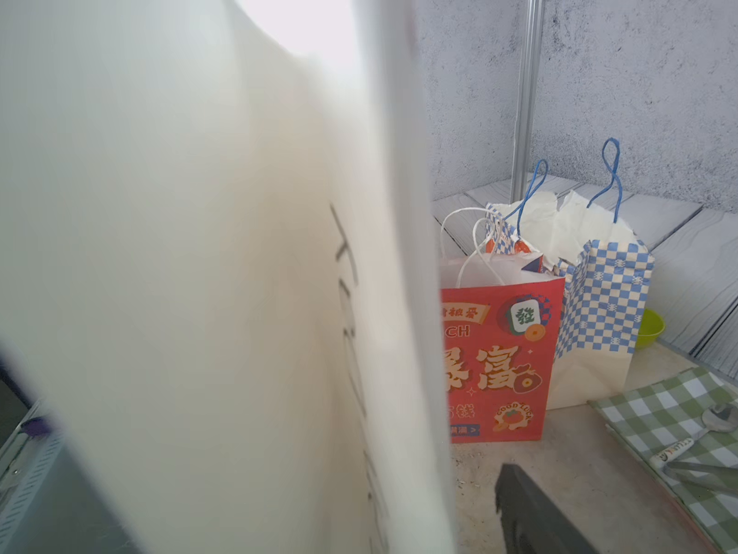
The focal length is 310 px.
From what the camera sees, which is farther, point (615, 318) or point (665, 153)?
point (665, 153)

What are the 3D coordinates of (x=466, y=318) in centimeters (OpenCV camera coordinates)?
(12.6, 5.2, 38.9)

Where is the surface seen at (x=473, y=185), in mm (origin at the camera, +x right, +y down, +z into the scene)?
(284, -226, 828)

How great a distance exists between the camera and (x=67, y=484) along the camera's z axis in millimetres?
537

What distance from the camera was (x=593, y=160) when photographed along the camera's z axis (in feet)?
2.204

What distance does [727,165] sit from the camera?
1.525ft

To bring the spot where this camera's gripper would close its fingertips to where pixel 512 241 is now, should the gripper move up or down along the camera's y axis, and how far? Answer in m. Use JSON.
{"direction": "up", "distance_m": 0.109}

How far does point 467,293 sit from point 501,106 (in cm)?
60.0

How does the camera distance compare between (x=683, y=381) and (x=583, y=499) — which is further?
(x=683, y=381)

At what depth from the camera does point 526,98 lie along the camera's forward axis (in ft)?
2.465

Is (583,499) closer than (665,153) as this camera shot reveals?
Yes

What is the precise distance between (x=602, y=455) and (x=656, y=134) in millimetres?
542

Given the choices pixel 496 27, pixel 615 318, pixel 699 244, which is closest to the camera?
pixel 615 318

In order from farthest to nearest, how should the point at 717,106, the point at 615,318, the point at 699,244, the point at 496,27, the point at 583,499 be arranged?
1. the point at 496,27
2. the point at 699,244
3. the point at 717,106
4. the point at 615,318
5. the point at 583,499

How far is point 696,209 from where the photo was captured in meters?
0.508

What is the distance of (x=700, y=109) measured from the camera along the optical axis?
48.3 cm

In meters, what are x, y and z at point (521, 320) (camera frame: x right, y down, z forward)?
(0.196, 0.053, 0.379)

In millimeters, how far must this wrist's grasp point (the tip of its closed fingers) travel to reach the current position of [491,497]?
411

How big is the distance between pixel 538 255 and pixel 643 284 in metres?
0.146

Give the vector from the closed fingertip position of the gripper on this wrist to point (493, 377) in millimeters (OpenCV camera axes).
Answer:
(169, 77, 327)

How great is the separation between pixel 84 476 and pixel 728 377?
3.624 feet

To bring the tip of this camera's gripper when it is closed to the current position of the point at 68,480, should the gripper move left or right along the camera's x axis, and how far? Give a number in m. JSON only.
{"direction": "left", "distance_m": 0.513}

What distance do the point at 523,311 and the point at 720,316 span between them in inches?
16.82

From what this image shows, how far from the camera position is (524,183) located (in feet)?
2.742

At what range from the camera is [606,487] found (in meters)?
0.375

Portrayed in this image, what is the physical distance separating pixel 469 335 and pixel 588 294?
20.3 cm

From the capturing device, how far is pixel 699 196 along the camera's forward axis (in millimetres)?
508
